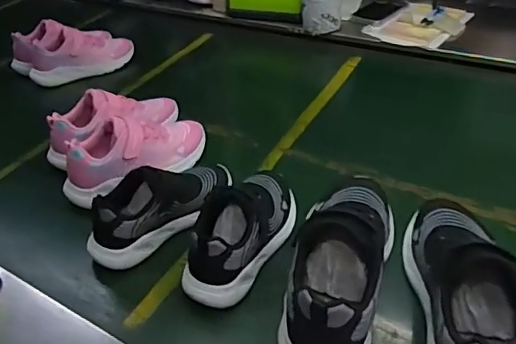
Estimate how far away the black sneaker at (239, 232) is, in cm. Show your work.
Edge pixels: (280, 176), (189, 297)
True span parallel to the image plane ≈ 17.4 cm
Span in pixels = √((280 − 189)² + (297 − 176)²) = 151 px
Focal length ≈ 490 px
Distance = focal length × true span / span in pixels = 490 × 17.4 / 151 = 56.5 cm
